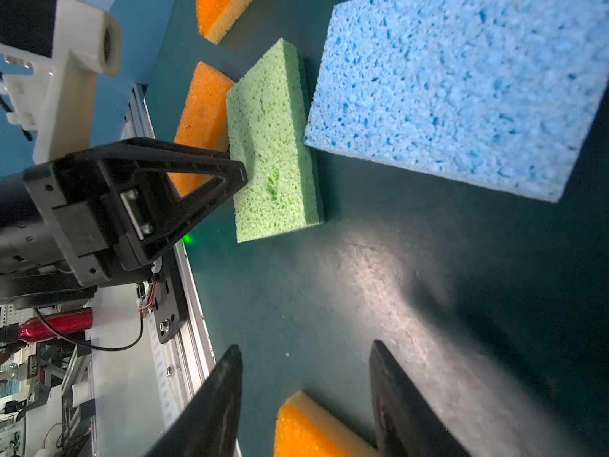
Switching this landscape shot to portrait by rotating it 90 degrees to the right, is the blue sponge near (459, 89) above or below the green sponge near (276, 206)?
Answer:
below
Suppose the blue sponge near (459, 89) and the green sponge near (276, 206) traded spots. Would the blue sponge near (459, 89) then be nearer the camera than the green sponge near (276, 206)?
Answer:
no
When the blue sponge near (459, 89) is pulled away from the green sponge near (276, 206), which side of the blue sponge near (459, 89) goes last, left or right?
Answer:
left
If the orange sponge near (203, 124) and the blue sponge near (459, 89) were towed in a line straight toward the camera, would the orange sponge near (203, 124) be in front?
Answer:
no
